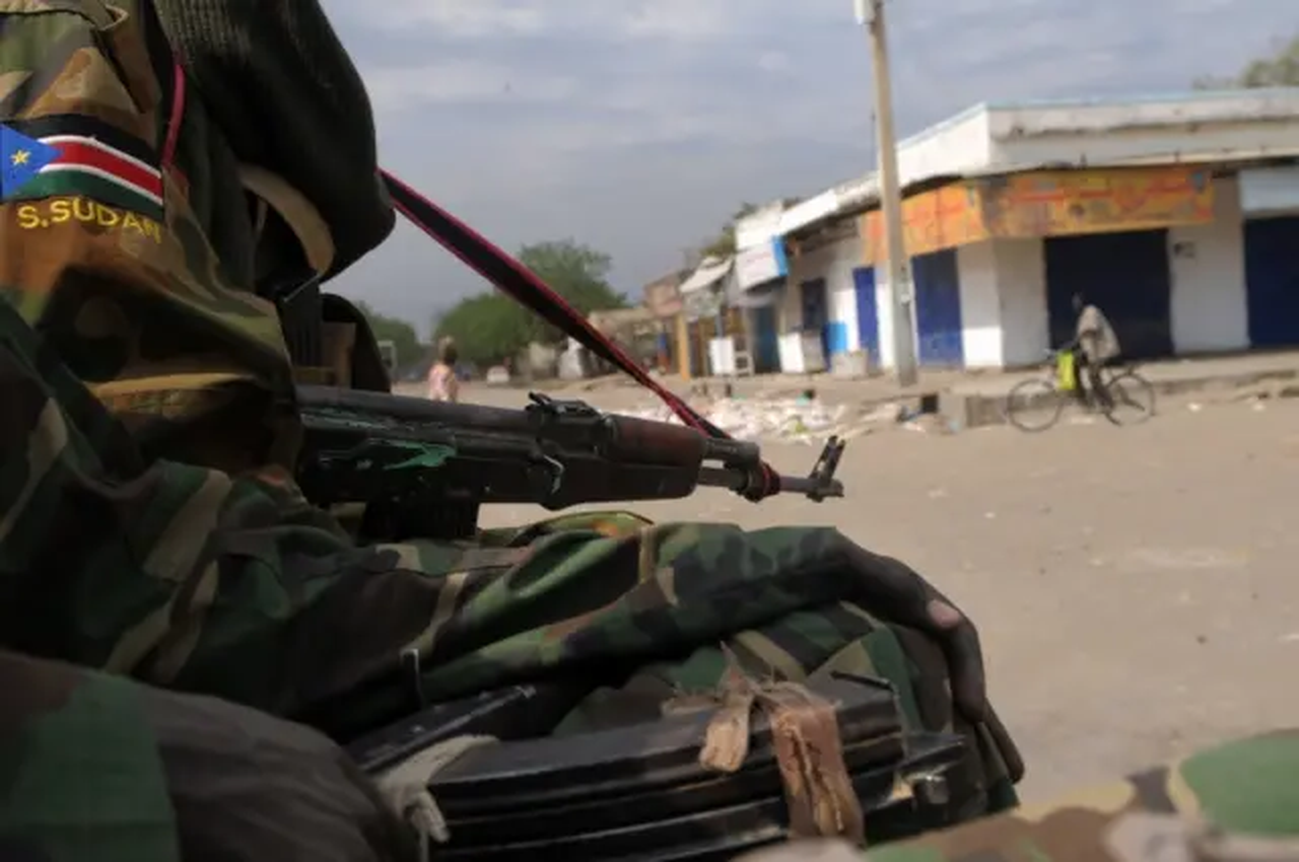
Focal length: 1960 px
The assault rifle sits seven feet from the camera.
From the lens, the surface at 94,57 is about six feet away.
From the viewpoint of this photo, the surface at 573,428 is seven feet away.
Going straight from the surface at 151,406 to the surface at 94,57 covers one foot.
